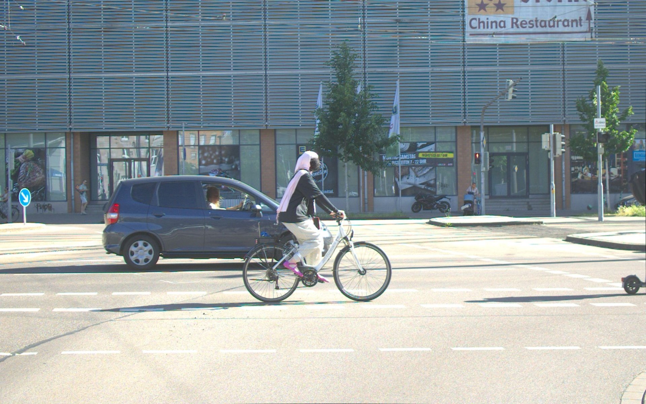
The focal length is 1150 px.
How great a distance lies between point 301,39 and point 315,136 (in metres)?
5.29

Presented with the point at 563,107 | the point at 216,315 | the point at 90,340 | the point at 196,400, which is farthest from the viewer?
the point at 563,107

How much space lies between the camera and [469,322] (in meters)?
12.3

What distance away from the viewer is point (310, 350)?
34.3 feet

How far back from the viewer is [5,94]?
6317 centimetres

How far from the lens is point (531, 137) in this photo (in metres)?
64.9

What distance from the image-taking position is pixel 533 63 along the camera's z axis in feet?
204

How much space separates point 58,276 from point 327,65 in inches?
1817

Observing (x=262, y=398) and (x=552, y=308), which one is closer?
(x=262, y=398)

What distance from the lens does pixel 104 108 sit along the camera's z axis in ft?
207

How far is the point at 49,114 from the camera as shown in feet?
207

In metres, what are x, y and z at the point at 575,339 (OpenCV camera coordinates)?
(2.47, 1.36, 11.14)

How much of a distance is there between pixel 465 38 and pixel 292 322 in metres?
51.5

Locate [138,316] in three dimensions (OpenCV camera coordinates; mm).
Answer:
(-1996, 1288, 12602)

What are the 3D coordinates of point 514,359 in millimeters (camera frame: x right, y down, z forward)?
(1677, 1387, 9970)

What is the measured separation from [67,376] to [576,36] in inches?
2209

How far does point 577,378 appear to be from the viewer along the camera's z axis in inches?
358

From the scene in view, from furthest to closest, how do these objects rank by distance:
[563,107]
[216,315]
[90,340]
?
[563,107] > [216,315] > [90,340]

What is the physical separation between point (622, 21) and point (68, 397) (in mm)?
57870

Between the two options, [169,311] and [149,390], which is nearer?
[149,390]

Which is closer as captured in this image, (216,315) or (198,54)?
(216,315)

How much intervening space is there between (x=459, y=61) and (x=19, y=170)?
24866mm

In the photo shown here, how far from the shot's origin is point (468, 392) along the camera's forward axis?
8.51 m
